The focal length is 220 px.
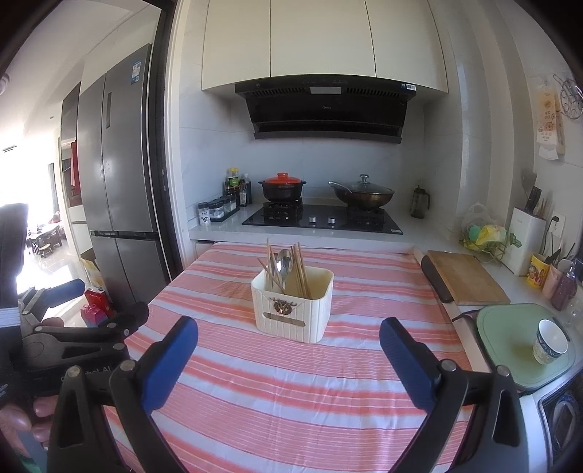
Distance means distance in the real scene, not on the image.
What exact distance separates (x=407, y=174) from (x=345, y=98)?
0.62 metres

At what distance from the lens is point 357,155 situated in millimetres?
1253

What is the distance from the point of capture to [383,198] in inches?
38.86

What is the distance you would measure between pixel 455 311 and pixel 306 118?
115.7 cm

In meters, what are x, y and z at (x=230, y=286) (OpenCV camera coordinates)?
(-0.177, 0.110, 0.672)

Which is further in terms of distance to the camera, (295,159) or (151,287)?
(295,159)

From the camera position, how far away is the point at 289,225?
1031 millimetres

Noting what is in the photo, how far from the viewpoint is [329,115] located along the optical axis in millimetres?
1056

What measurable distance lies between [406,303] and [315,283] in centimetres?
28.9

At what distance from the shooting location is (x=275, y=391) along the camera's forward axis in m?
0.36

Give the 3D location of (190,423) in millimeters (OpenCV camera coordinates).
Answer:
(-167, 297, 275)

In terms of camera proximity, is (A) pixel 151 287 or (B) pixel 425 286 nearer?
(B) pixel 425 286

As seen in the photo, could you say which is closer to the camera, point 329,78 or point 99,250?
point 329,78

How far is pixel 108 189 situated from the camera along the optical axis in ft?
3.19

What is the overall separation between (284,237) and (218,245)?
297mm

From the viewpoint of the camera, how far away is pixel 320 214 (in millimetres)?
1186

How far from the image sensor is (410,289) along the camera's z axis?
2.067 ft

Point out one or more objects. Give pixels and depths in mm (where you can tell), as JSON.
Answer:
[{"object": "cutting board", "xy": [466, 278], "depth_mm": 524}, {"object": "spoon", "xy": [283, 264], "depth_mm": 537}, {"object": "cup", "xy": [550, 340]}, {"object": "cream utensil holder", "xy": [293, 309], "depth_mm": 439}]
